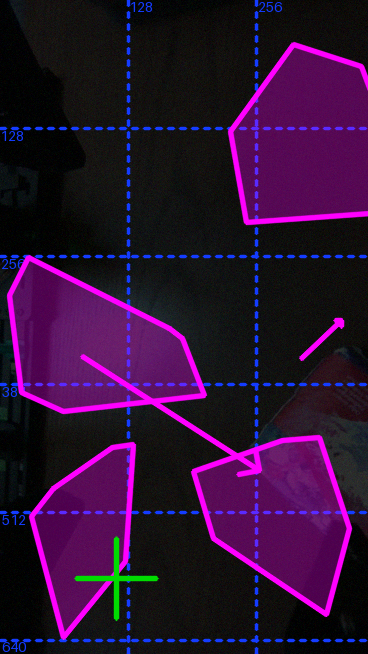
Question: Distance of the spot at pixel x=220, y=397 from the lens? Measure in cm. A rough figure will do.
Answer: 34

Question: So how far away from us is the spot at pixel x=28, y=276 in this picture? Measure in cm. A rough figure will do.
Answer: 39

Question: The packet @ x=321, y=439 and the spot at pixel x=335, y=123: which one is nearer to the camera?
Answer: packet @ x=321, y=439

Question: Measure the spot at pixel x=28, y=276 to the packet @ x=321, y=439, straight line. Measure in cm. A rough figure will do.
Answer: 35

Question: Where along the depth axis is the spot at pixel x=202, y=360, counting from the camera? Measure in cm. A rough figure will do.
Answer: 34

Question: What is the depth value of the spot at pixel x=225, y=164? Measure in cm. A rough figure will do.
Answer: 34

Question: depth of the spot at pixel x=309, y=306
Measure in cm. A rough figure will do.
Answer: 31

